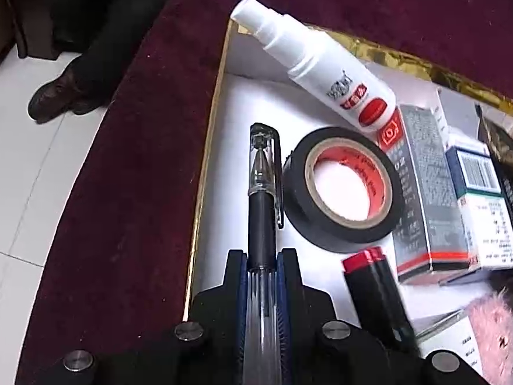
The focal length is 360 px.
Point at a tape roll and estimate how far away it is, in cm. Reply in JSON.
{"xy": [337, 233], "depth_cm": 15.0}
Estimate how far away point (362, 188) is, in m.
0.176
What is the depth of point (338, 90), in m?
0.169
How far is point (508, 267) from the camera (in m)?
0.141
